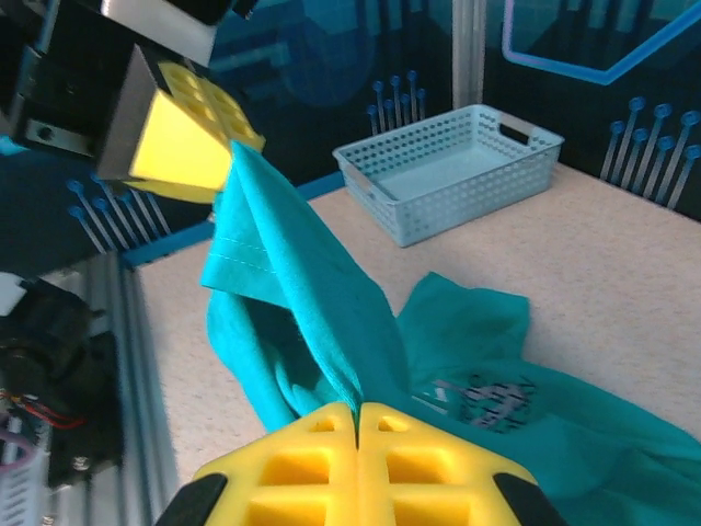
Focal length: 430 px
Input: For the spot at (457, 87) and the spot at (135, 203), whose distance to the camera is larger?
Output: the spot at (457, 87)
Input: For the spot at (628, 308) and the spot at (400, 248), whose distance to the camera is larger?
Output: the spot at (400, 248)
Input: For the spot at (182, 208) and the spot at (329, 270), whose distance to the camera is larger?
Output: the spot at (182, 208)
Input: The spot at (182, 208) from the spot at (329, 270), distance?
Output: 0.680 metres
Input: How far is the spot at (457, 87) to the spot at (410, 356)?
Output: 0.623 metres
